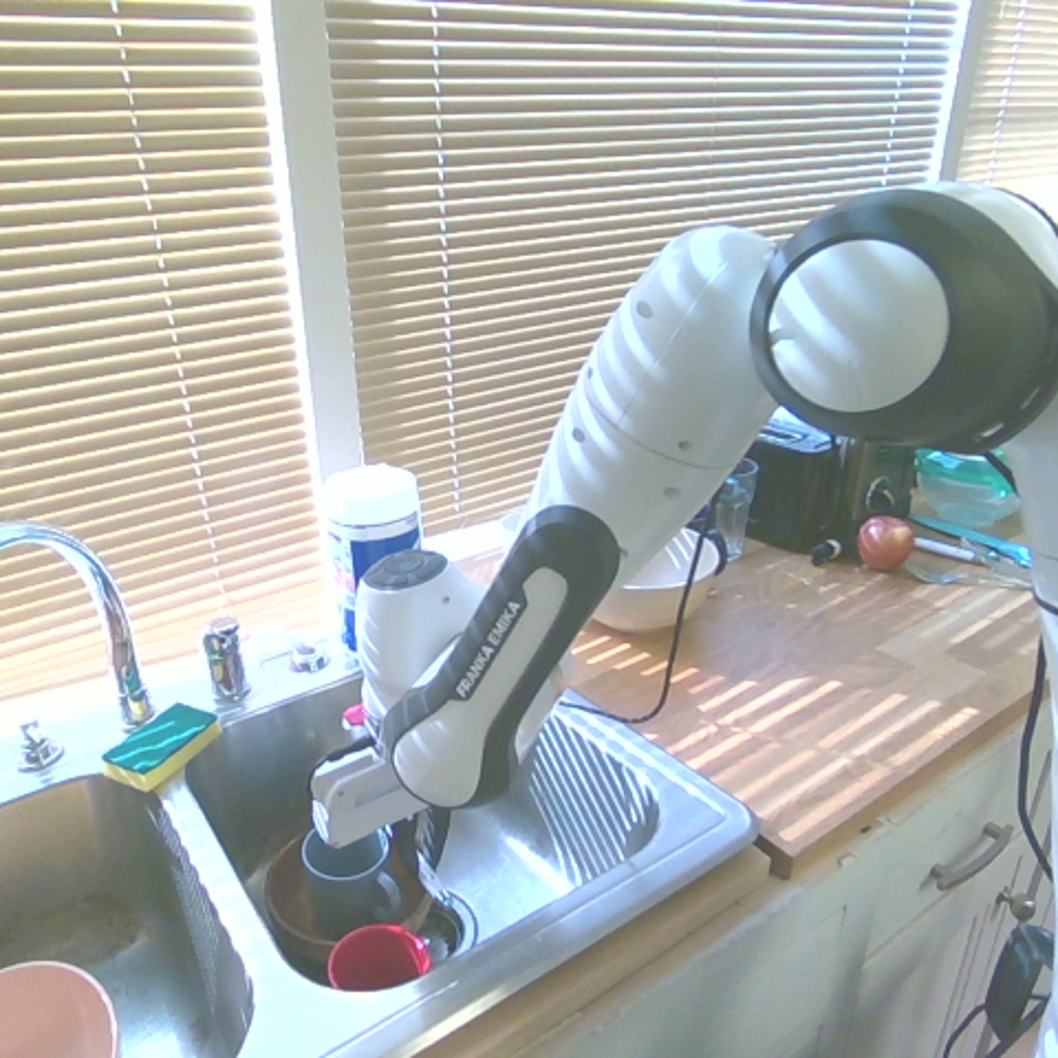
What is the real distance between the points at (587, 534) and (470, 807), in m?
0.221
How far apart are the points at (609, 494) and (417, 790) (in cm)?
25.3
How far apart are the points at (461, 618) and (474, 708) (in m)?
0.115
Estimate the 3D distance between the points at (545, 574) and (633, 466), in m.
0.082
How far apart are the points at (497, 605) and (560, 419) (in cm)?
12.2
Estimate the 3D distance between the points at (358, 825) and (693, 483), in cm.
44.0
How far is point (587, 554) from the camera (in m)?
0.510
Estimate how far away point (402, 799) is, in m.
0.780
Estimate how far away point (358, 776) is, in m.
0.744
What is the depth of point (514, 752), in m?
0.600
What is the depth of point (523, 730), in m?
0.616
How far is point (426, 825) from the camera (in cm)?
82.7
